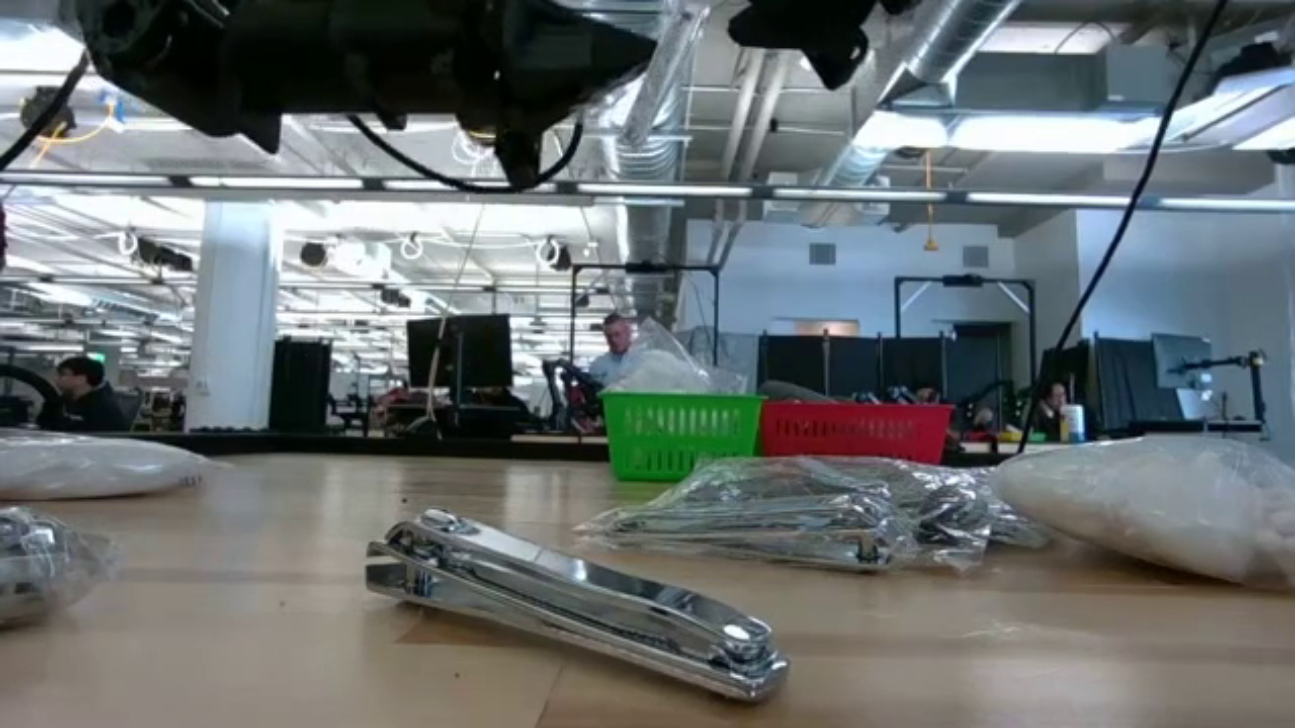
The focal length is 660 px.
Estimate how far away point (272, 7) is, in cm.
31.5
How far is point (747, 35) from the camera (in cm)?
34.4
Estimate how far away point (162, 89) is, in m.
0.327
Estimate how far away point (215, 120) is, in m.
0.359
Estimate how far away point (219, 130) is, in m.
0.369
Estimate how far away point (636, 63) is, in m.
0.328
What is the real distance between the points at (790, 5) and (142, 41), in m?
0.320
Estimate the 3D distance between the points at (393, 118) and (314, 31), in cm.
5.0
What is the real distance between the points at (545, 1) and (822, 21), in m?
0.148
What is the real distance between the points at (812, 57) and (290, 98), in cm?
30.5
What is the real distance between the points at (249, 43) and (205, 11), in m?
0.054
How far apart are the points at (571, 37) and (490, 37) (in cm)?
4.0
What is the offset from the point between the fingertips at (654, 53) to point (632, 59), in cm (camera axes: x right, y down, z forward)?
-1.1, 0.7, -0.8
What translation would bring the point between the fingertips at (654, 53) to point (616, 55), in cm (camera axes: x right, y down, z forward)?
-1.9, 0.6, -1.0
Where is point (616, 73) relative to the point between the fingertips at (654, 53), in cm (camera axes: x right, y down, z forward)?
-1.9, 1.2, -0.3
